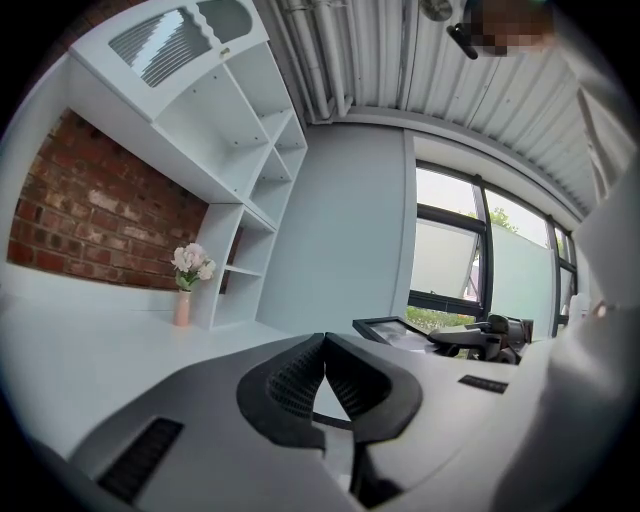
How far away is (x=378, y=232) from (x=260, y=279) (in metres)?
0.84

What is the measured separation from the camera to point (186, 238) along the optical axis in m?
0.59

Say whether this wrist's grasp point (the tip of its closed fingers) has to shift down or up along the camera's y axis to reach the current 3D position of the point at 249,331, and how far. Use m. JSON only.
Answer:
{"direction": "down", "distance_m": 0.278}

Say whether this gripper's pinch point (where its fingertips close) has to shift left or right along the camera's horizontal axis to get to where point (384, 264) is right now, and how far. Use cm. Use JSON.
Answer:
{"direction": "right", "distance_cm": 41.5}

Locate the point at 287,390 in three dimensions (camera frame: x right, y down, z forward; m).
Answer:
(-0.019, 0.070, 0.063)

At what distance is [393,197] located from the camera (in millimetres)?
1086

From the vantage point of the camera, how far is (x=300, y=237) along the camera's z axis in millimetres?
1154

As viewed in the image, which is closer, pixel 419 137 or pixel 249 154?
pixel 249 154

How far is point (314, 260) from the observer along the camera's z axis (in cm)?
109.3

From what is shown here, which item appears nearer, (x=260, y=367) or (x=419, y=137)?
(x=260, y=367)

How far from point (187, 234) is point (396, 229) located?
1.28m

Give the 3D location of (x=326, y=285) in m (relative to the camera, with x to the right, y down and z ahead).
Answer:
(0.026, 0.194, 1.039)

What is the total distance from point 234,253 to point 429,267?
66.57 inches

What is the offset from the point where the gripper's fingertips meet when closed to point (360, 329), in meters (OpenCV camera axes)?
(0.053, 0.064, 0.120)

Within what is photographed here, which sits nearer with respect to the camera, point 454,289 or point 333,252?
point 333,252

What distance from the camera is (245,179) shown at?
0.56 metres

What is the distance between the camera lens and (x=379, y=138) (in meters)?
1.24

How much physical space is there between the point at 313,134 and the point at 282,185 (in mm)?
1079

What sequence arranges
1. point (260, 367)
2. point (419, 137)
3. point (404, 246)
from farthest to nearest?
point (419, 137) > point (404, 246) > point (260, 367)

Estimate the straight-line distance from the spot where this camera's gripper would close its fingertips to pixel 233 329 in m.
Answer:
0.65

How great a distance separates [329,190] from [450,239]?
1.36m

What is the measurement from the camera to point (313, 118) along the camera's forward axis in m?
1.20

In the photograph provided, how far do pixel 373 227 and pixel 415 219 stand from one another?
33.4cm

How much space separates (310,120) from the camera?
1.37 m

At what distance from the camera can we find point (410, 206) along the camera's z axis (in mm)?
1043

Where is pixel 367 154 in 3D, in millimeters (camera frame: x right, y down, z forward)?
(415, -961, 1219)

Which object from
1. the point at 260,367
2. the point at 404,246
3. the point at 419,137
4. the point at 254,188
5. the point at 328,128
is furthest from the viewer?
the point at 328,128
